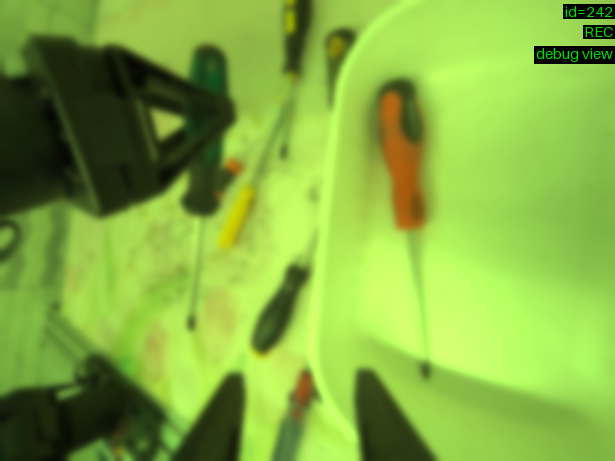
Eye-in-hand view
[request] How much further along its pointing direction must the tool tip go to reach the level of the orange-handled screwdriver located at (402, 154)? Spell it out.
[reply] Thirteen centimetres
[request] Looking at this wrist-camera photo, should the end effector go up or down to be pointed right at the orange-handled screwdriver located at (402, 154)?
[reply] Up
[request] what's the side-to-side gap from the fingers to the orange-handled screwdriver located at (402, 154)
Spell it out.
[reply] Seven centimetres right
